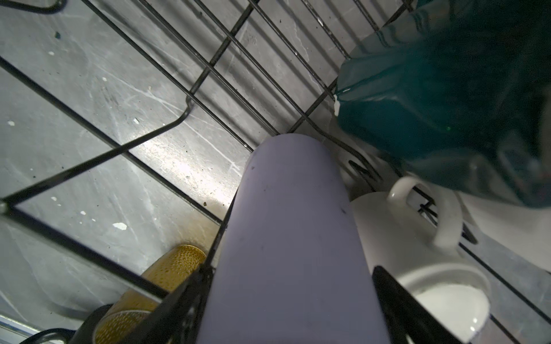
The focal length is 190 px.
**Question:** Sighting down the gripper, is the dark-green mug at (446,103) within 0.05 m of that line?
**Answer:** No

**Question:** Sighting down the gripper, is the upturned white mug at (418,252) within 0.04 m of that line?
**Answer:** No

**Question:** The upturned white mug at (418,252) — how far ahead of the fingertips along the approach axis, in metres? A rough figure will do. Leave out the unit.
**Answer:** 0.02

